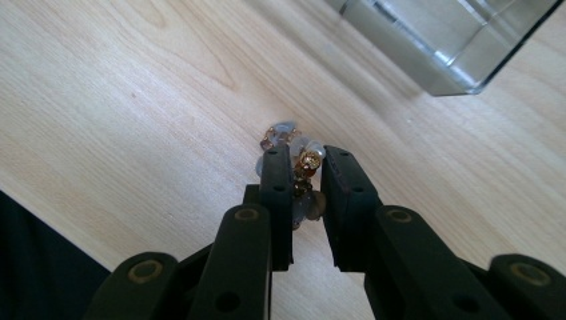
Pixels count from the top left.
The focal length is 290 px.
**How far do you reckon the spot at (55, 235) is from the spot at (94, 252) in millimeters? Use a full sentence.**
Between the spot at (55, 235) and the spot at (94, 252), the distance is 34 millimetres.

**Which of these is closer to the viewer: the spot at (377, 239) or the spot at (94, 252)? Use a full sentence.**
Between the spot at (377, 239) and the spot at (94, 252), the one more in the foreground is the spot at (377, 239).

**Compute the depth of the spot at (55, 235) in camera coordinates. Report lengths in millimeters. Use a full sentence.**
The spot at (55, 235) lies at roughly 183 millimetres from the camera.

